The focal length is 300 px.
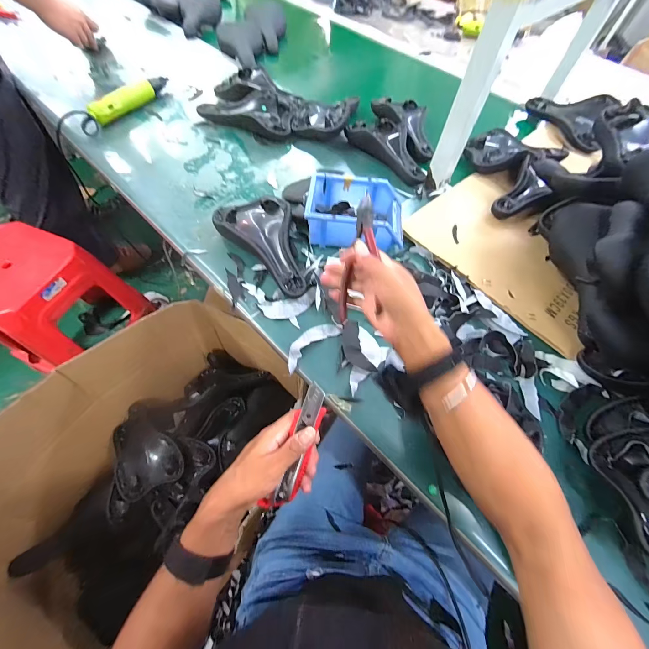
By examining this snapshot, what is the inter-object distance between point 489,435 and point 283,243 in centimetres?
41.8

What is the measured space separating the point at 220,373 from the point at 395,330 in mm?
744

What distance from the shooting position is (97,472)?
0.803 meters

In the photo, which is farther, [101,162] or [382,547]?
[101,162]

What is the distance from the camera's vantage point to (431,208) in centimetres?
63.3

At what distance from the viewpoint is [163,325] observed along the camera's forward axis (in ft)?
2.463

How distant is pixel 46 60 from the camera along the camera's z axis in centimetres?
106.6

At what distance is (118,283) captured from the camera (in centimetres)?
100.6

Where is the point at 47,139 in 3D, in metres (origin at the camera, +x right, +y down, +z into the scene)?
(-0.853, -0.569, 0.939)

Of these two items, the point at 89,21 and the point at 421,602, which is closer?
the point at 421,602

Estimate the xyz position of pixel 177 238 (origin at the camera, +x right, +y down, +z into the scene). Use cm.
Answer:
(-28.2, -16.4, 58.4)

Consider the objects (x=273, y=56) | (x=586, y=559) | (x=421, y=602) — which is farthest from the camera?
(x=273, y=56)

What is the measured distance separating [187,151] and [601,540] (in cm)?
100.3

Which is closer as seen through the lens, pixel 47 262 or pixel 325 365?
pixel 325 365

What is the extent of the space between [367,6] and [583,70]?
88.6 cm

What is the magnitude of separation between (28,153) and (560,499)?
145.3 cm

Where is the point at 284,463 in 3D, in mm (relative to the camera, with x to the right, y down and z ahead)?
(-41, 143, 314)

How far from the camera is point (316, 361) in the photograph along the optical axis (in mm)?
469

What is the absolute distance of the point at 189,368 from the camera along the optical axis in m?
0.916

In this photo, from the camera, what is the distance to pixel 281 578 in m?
0.432

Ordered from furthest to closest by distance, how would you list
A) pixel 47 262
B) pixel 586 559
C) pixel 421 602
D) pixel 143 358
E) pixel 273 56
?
pixel 273 56 → pixel 47 262 → pixel 143 358 → pixel 421 602 → pixel 586 559

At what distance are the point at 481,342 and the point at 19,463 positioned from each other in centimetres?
91.8

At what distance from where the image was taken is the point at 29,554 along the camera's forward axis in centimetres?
67.5
